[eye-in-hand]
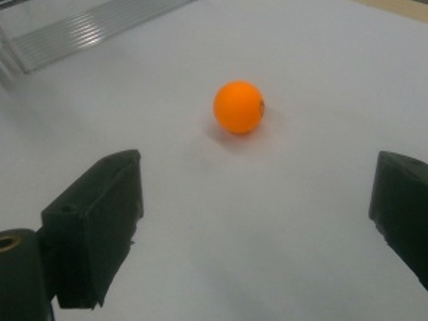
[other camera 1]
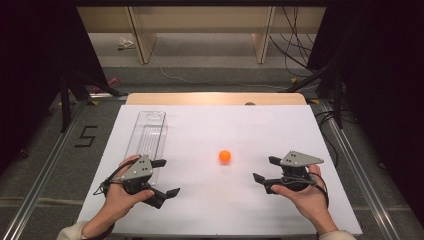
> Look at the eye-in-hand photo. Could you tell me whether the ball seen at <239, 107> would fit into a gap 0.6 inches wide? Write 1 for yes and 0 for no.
0
